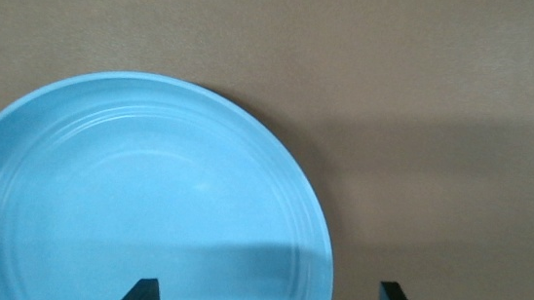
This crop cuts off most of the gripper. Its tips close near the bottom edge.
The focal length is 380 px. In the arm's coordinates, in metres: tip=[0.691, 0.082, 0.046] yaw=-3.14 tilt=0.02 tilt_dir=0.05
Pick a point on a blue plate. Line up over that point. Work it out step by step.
Blue plate: pixel (150, 221)
Spot straight below the gripper: (278, 257)
Error right in the image ≈ -0.068 m
Error up in the image ≈ 0.020 m
Image right, in the arm's axes = (cos(yaw), sin(yaw)) = (cos(-3.14), sin(-3.14)) = (-1.000, -0.002)
Image up, in the arm's axes = (-sin(yaw), cos(yaw)) = (0.002, -1.000)
Move = error right · image right + error up · image up = -0.068 · (-1.000, -0.002) + 0.020 · (0.002, -1.000) = (0.068, -0.020) m
New position = tip + move = (0.691, 0.082) + (0.068, -0.020) = (0.759, 0.062) m
Distance to move = √(0.068² + (-0.020)²) = 0.071 m
Already lined up (within 0.02 m)? 0.071 ≥ 0.02, so no
